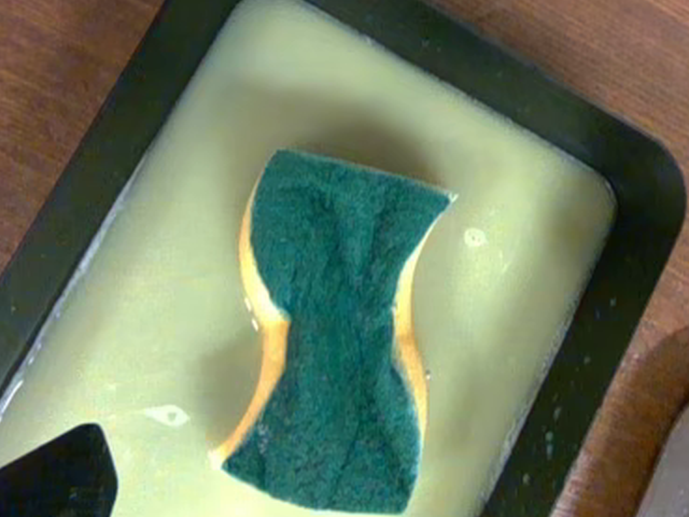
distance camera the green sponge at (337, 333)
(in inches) It's 8.1 inches away.
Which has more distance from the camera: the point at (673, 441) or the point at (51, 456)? It's the point at (673, 441).
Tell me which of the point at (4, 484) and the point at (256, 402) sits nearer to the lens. The point at (4, 484) is nearer.
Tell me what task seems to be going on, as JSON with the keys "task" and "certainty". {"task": "possibly picking up the sponge from the liquid in the tray, or having just placed it there", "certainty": "low"}
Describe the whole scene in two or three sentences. A dark rectangular tray filled with cloudy, pale yellow-green liquid sits on a brown wood-grain surface. A sponge with a dark green scouring top and yellow sides, narrow in the middle, lies in the liquid. A black gripper fingertip shows at the lower left, and part of a grey object is at the lower right edge.
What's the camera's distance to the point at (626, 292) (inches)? Approximately 8.4 inches.
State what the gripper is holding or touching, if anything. The gripper doesn't appear to be holding anything; only a black fingertip shows at the lower left, apart from the sponge.
